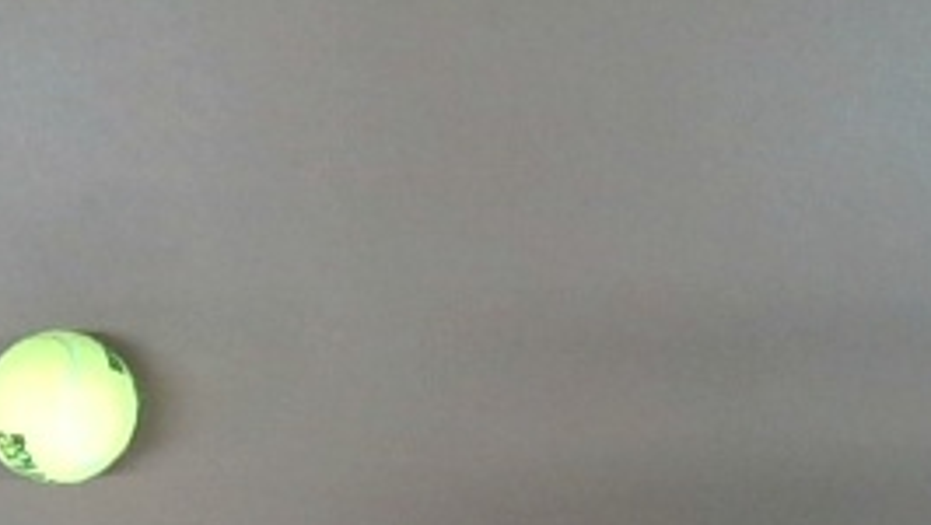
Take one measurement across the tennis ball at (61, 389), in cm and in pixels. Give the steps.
Actual span ~ 6.5 cm
Edge pixels: (61, 330), (61, 481)
Span in the image = 481 - 330 = 151 px
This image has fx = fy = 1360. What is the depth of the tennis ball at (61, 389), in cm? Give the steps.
Depth = focal length * actual span / span in the image = 1360 * 6.5 / 151 = 58.5 cm
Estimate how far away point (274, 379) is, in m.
0.638
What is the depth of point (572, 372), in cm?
63.7
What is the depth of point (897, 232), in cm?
63.2
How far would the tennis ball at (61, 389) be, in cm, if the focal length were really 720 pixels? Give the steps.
Depth = focal length * actual span / span in the image = 720 * 6.5 / 151 = 31.0 cm
